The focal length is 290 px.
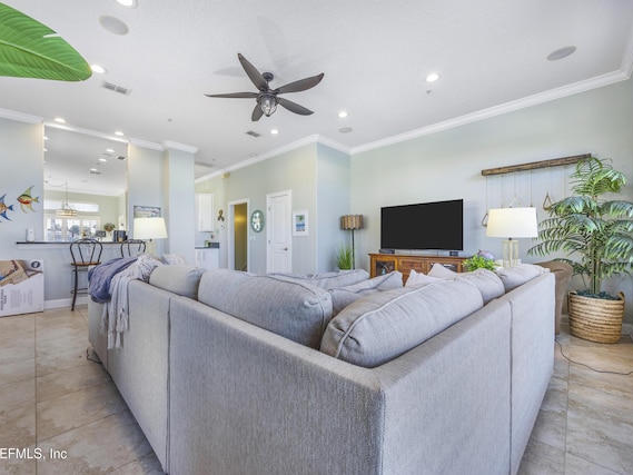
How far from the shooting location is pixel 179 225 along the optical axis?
5.20 metres

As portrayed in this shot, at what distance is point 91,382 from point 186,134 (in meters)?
3.90

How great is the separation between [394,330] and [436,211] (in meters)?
4.04

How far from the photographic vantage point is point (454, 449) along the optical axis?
2.30 ft

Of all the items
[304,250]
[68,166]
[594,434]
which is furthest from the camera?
[68,166]

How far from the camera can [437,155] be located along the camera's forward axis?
14.8 feet

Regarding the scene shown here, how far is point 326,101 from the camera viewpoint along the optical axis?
3.72 meters

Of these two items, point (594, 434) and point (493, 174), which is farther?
point (493, 174)

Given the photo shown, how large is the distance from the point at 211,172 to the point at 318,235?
3931 mm

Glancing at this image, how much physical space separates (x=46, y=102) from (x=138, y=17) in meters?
2.44

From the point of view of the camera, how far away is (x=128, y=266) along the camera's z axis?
1881 mm

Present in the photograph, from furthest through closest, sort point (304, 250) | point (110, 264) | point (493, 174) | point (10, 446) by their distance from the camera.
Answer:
point (304, 250) → point (493, 174) → point (110, 264) → point (10, 446)

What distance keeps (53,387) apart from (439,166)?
16.2 ft

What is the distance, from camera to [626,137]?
3.23 m

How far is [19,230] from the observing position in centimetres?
386

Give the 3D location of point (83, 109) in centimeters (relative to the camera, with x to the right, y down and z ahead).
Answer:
(-312, -171, 371)

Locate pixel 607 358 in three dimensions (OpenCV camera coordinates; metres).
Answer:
(2.40, 1.00, 2.53)

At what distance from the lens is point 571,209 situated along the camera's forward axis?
3.05 meters

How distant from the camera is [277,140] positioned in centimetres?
510

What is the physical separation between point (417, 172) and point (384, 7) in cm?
283

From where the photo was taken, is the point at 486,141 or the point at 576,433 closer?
the point at 576,433

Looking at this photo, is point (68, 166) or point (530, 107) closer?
point (530, 107)

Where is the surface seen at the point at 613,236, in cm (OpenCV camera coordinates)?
(275, -1, 284)
